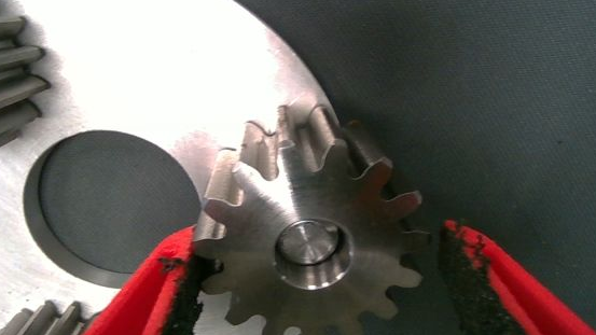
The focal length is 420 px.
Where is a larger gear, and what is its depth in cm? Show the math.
Location: (306, 236)
Edge pixels: (232, 296), (389, 160)
Size in pixels = sqrt((389 - 232)^2 + (296 - 160)^2) = 208 px
Physical size: about 4.2 cm
Distance = focal length * physical size / size in pixels = 420 * 4.2 / 208 = 8.5 cm
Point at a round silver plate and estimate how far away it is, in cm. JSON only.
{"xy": [155, 58], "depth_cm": 10.6}
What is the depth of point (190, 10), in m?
0.103
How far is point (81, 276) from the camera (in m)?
0.124
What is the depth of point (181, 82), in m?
0.107
